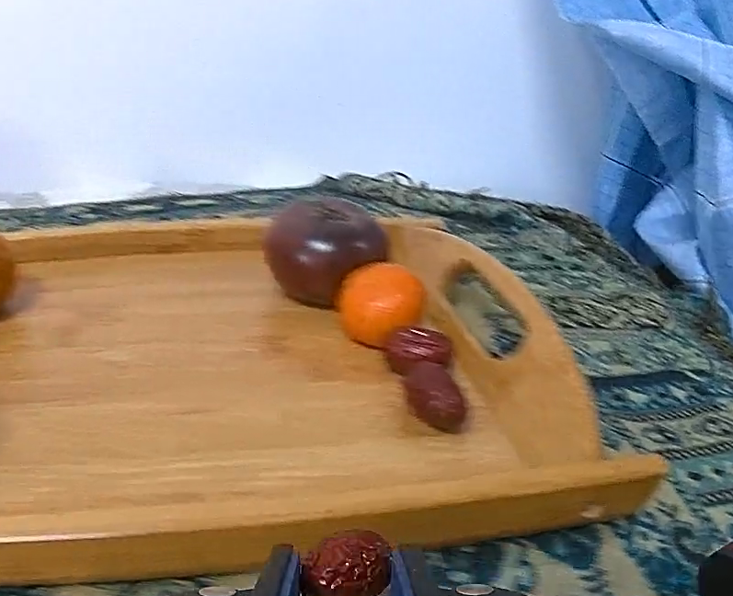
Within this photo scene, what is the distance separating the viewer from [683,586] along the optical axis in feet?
0.689

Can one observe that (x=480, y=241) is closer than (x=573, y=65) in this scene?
Yes

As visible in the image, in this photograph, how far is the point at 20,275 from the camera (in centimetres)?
35.8

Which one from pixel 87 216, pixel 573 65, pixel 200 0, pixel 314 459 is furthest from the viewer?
pixel 573 65

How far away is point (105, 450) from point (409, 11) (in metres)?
0.536

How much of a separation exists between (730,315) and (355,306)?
0.374m

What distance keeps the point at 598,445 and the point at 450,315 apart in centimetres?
12.1

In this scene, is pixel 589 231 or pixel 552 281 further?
pixel 589 231

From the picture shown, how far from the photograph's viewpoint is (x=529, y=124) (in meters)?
0.717

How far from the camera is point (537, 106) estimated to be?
2.331 feet

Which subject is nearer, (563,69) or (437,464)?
(437,464)

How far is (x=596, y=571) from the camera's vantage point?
0.214 meters

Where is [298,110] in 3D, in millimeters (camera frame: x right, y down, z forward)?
(-64, -181, 643)

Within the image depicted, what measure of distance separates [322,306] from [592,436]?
0.514 feet

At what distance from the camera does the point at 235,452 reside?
242 mm

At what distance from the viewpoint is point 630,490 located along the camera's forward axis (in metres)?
0.224

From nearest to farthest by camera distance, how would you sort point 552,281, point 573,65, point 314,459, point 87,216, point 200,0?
point 314,459, point 552,281, point 87,216, point 200,0, point 573,65

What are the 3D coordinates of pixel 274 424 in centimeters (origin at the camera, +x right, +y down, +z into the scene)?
(-3.5, 4.8, 25.9)

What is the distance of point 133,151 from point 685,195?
1.730 ft

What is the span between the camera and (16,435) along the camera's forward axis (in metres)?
0.235

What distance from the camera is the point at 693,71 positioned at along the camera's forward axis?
0.495 meters

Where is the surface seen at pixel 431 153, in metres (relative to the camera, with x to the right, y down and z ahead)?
(0.067, -0.151, 0.702)

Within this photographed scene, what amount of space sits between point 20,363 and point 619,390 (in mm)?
284
